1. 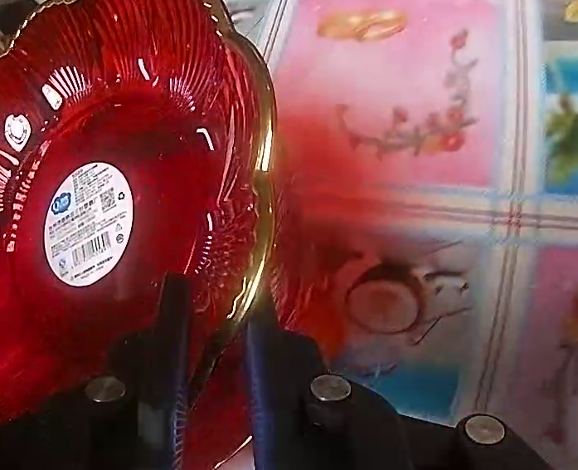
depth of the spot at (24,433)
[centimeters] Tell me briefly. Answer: The camera is 7.1 cm from the spot at (24,433).
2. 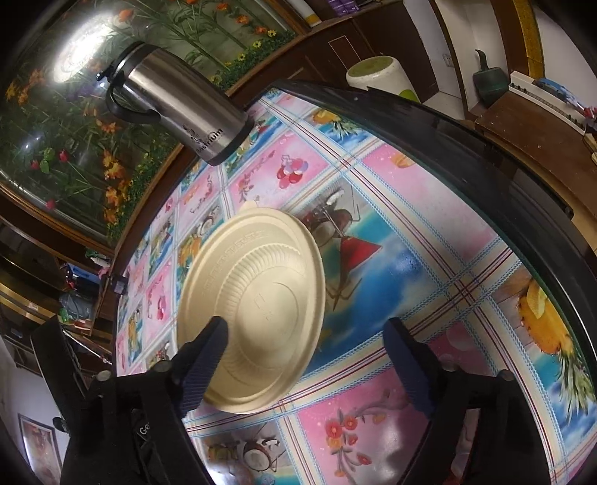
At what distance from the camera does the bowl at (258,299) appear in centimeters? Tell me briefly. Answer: Its depth is about 19.4 cm.
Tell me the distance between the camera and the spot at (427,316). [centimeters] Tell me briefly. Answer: Maybe 11.4 cm.
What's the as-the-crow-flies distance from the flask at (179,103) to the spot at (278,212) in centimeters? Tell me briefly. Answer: I get 31.3 cm.
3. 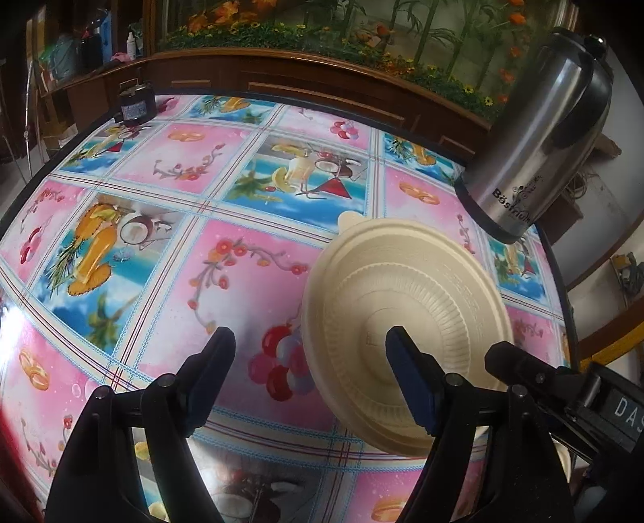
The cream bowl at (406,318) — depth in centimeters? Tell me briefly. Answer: Looks like 16.8 cm.
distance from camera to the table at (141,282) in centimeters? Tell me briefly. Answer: The camera is 14.5 cm from the table at (141,282).
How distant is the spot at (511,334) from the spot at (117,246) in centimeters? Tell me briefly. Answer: roughly 29.9 cm
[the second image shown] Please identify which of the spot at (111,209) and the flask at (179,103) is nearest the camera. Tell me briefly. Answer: The flask at (179,103) is the nearer one.
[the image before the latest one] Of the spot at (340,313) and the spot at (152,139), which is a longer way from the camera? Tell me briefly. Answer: The spot at (152,139) lies farther out.
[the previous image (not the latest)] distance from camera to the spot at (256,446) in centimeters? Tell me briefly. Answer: Depth: 13.6 cm.
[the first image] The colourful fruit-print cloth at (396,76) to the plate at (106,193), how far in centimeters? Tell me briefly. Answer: approx 15.5 cm
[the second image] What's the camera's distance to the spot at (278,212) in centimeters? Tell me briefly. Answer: It's roughly 14.8 cm from the lens.
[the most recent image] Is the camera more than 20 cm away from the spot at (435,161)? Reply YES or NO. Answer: YES
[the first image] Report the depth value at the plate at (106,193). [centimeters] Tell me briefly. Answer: It's about 15.9 cm away.
